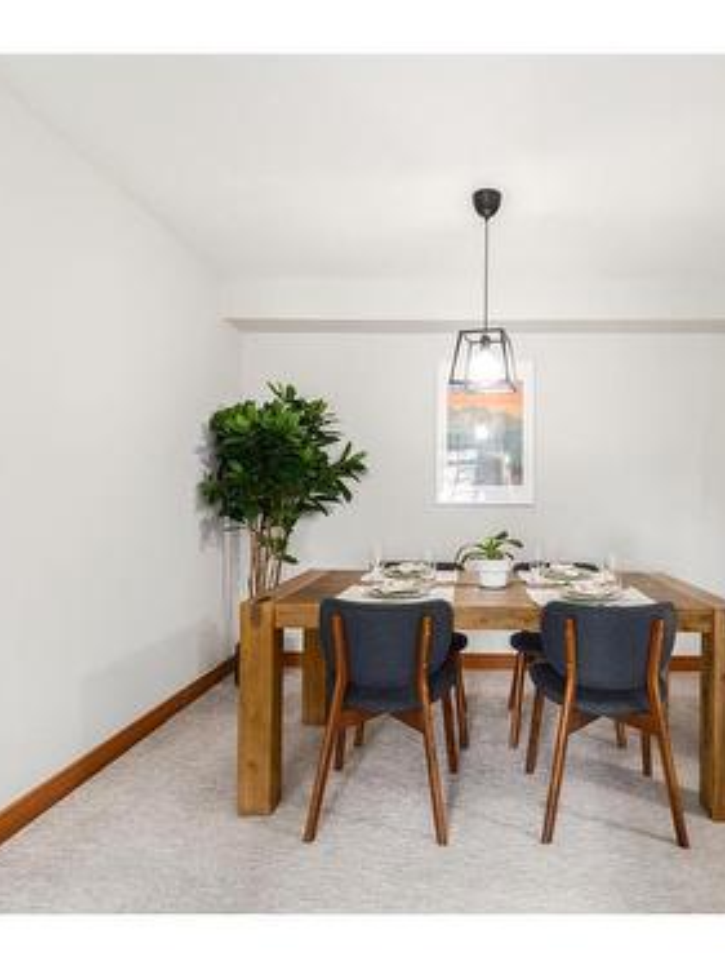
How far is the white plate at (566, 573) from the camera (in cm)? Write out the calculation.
Edge pixels: (540, 571), (592, 572)
Actual size ≈ 25.1 cm
Size in pixels = √((592 − 540)² + (572 − 571)²) = 52 px
Focal length ≈ 590 px
Distance from the camera = focal length × actual size ÷ size in pixels = 590 × 25.1 ÷ 52 = 284.8 cm
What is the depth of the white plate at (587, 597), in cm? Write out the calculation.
Edge pixels: (560, 597), (620, 597)
Actual size ≈ 23.9 cm
Size in pixels = 620 − 560 = 60 px
Distance from the camera = focal length × actual size ÷ size in pixels = 590 × 23.9 ÷ 60 = 235.0 cm
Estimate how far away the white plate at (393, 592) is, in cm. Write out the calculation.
Edge pixels: (368, 593), (424, 593)
Actual size ≈ 23.1 cm
Size in pixels = 424 − 368 = 56 px
Distance from the camera = focal length × actual size ÷ size in pixels = 590 × 23.1 ÷ 56 = 243.4 cm
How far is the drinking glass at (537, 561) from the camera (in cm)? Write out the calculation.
Edge pixels: (542, 541), (536, 582)
Actual size ≈ 20.4 cm
Size in pixels = √((542 − 536)² + (582 − 541)²) = 41 px
Distance from the camera = focal length × actual size ÷ size in pixels = 590 × 20.4 ÷ 41 = 293.6 cm
